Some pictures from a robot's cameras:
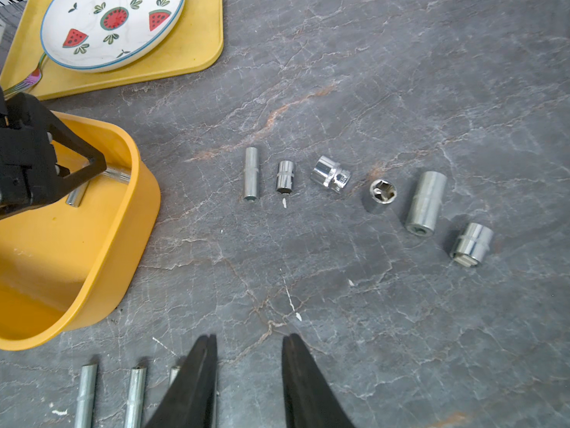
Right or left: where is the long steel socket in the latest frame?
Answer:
right
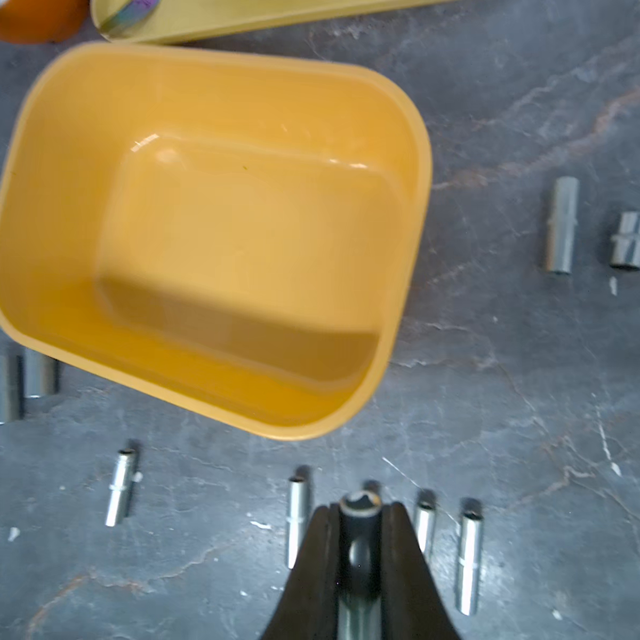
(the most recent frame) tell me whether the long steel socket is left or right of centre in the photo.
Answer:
left
